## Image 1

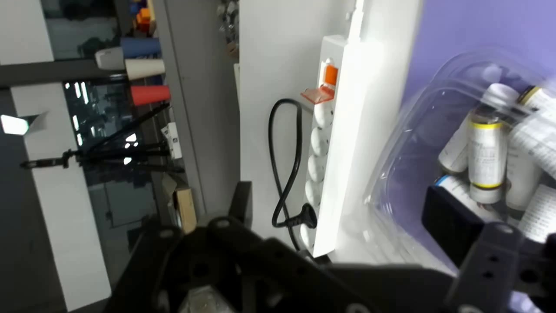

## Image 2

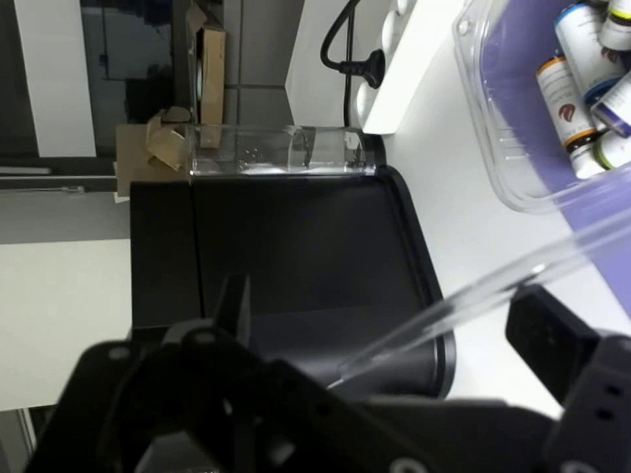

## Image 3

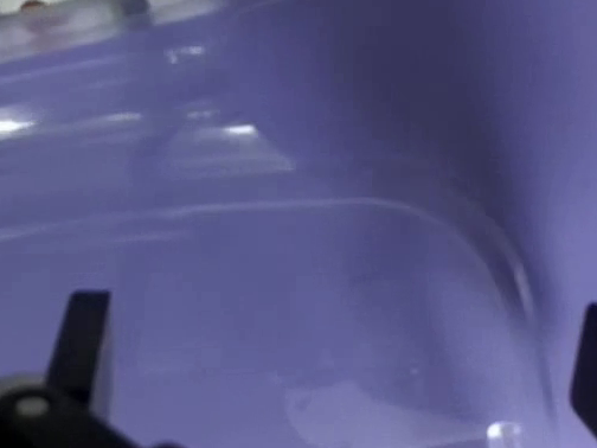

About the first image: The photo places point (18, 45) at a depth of 1949 mm.
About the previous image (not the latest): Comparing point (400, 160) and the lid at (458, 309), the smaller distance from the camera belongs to the lid at (458, 309).
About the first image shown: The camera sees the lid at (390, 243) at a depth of 403 mm.
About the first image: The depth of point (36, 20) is 1966 mm.
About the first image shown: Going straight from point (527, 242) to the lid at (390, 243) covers 302 mm.
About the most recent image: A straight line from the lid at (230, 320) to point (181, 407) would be 23 mm long.
